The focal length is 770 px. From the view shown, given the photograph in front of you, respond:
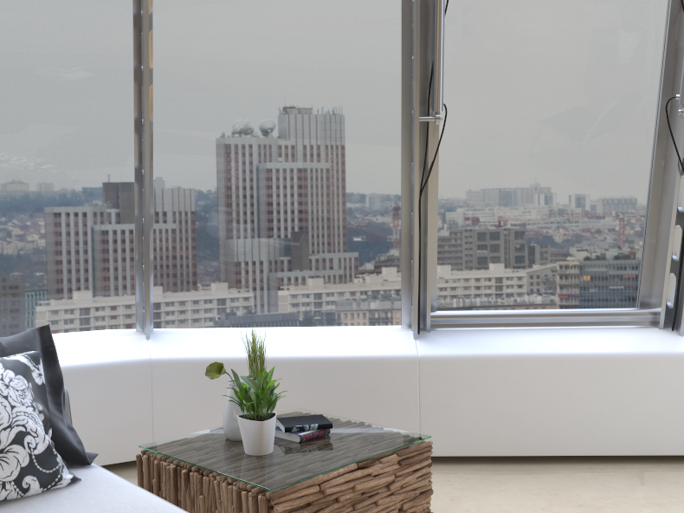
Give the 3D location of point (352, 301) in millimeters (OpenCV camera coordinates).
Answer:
(67, 287, 4850)

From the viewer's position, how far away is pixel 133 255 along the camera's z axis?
474cm

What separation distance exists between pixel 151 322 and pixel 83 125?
1319 mm

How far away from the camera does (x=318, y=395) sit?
4391 millimetres

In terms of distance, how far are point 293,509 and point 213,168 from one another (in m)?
2.38

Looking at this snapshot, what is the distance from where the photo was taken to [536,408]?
14.3 ft

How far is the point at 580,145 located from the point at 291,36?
1.79m

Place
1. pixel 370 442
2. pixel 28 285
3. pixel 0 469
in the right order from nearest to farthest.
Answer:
pixel 0 469 < pixel 370 442 < pixel 28 285

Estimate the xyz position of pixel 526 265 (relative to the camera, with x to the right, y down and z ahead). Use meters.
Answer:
(1.13, 0.06, 4.76)

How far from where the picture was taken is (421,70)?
437cm

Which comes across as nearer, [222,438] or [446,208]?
[222,438]

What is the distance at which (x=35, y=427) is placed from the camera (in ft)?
8.73

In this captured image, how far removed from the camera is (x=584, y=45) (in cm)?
435

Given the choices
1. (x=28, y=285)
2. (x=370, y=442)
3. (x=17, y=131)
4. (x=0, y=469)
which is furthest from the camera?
(x=28, y=285)

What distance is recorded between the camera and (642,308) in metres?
4.69

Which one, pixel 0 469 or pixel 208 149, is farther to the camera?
pixel 208 149

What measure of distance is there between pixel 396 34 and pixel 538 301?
1.85 meters

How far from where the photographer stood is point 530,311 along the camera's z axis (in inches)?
185

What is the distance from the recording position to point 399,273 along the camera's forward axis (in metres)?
4.79

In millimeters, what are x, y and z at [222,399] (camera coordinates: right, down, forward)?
(-692, 827, 4405)

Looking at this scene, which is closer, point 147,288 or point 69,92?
point 69,92

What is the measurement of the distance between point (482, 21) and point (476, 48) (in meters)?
0.15

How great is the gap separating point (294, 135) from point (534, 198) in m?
1.48
